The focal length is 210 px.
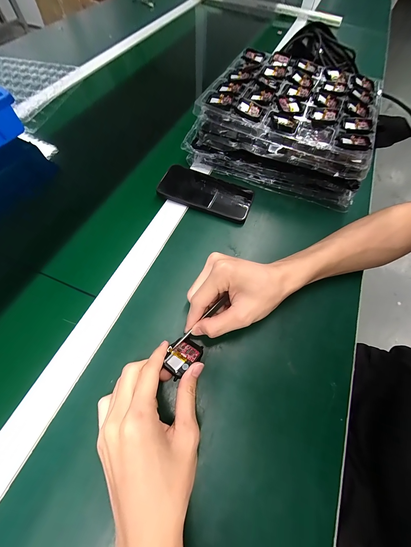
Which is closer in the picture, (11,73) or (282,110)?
(282,110)

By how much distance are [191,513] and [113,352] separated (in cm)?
17.1

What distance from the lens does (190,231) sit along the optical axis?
340 mm

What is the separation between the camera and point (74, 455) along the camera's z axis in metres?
0.217

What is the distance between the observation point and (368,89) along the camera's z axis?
380 millimetres

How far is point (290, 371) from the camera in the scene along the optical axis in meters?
0.260

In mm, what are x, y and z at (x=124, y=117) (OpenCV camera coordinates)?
(-221, -425, 578)

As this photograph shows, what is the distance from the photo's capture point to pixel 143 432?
16.9 centimetres

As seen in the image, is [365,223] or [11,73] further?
[11,73]

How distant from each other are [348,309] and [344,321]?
2.0 cm

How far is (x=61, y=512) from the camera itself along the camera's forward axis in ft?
0.647

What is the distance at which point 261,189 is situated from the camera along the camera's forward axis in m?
0.395

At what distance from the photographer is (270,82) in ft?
1.247

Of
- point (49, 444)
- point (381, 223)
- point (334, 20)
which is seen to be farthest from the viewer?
point (334, 20)

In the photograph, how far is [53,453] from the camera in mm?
214

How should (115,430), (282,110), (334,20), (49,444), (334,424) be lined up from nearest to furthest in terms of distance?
(115,430)
(49,444)
(334,424)
(282,110)
(334,20)

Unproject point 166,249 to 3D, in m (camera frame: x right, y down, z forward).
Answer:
(-0.060, -0.036, 0.326)

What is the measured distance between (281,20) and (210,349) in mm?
1211

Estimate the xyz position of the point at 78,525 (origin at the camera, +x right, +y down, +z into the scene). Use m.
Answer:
(-0.117, 0.233, 0.196)

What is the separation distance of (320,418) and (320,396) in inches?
0.92

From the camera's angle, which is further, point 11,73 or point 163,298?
point 11,73

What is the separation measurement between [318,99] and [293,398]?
462 millimetres

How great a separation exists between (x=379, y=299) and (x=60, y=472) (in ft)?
4.538
